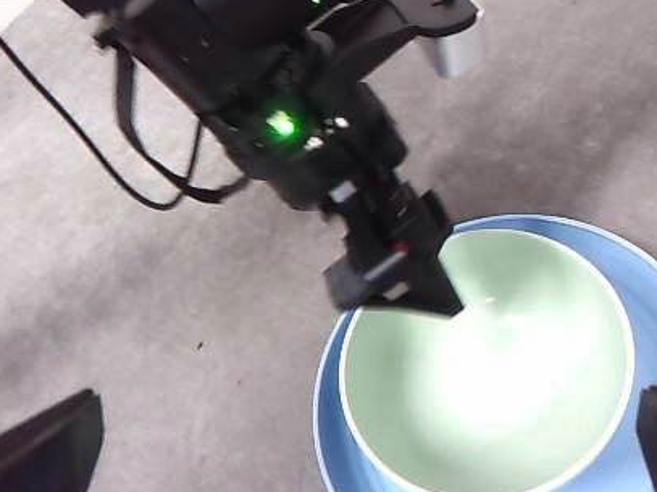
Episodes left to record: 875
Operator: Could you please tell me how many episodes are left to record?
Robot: There are 875 episodes left to record.
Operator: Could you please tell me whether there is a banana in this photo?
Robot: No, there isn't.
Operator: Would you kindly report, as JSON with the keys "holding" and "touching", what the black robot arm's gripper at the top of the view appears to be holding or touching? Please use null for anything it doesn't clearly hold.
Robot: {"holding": null, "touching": "rim of the pale green bowl"}
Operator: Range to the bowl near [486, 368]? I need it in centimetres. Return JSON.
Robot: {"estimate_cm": 38.3}
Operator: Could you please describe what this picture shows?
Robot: A black robot arm with a glowing green light reaches down to the rim of a pale green bowl, which sits in a larger blue dish on a grey surface.
